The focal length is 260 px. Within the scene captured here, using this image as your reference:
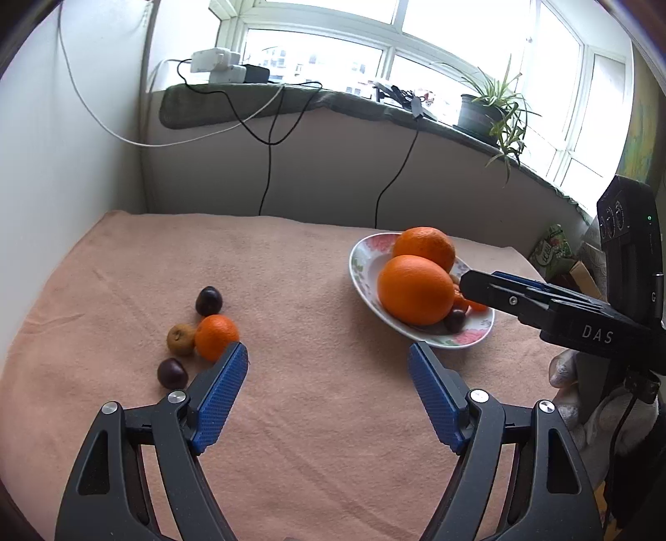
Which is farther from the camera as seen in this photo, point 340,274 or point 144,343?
point 340,274

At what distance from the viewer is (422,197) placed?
0.527m

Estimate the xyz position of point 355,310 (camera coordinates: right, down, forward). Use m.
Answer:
(0.028, 0.034, 0.257)

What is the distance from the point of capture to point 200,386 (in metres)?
0.078

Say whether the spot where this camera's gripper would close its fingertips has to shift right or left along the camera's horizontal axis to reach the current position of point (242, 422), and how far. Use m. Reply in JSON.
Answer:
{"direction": "left", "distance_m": 0.059}

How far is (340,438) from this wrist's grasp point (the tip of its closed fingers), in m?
0.083

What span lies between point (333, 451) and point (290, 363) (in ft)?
0.265

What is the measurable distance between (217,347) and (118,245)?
22.8 cm

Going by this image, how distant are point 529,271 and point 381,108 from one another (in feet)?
1.452

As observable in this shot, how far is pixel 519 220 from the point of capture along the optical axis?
622mm

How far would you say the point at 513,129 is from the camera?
0.352m

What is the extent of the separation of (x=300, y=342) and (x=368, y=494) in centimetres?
13.8

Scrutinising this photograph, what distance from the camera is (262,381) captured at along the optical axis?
181 millimetres

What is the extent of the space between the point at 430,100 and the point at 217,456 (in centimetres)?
139.0

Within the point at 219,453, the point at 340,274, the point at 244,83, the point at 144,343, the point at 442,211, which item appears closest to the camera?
the point at 219,453

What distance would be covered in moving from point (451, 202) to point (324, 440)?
57.6cm

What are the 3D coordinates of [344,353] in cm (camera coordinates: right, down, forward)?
(1.4, 6.7, 21.6)

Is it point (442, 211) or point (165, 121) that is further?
point (442, 211)

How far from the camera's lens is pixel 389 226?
56.1 centimetres

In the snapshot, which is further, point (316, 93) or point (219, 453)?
point (316, 93)

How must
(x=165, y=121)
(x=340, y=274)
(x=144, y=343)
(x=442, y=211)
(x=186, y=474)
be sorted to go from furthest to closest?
(x=442, y=211), (x=165, y=121), (x=340, y=274), (x=144, y=343), (x=186, y=474)

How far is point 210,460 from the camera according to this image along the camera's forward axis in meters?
0.122

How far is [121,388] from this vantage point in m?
0.137

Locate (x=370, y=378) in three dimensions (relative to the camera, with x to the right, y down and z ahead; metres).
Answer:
(0.035, 0.084, 0.198)

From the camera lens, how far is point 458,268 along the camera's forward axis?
0.310 meters

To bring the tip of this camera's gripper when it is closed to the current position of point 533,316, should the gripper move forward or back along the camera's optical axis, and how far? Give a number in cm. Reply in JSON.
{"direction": "back", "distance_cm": 3.1}

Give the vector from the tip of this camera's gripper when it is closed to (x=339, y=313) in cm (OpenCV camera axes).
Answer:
(1.2, 0.2, 11.9)
